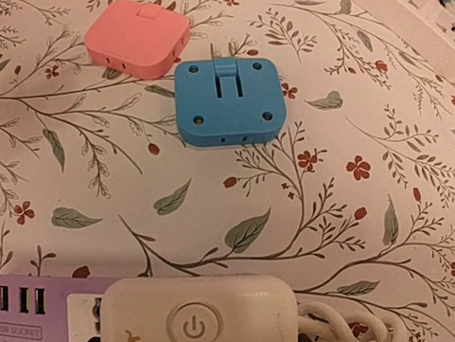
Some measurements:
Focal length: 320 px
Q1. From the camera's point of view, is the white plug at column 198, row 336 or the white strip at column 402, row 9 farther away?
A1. the white strip

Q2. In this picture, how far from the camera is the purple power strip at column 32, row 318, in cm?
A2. approximately 14 centimeters

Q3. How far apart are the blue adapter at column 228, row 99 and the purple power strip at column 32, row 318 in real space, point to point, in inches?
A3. approximately 6 inches

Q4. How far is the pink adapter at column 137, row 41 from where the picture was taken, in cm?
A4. approximately 20 centimeters

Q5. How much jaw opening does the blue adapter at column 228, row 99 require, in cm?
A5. approximately 6 centimeters

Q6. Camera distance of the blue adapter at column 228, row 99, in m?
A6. approximately 0.18 meters

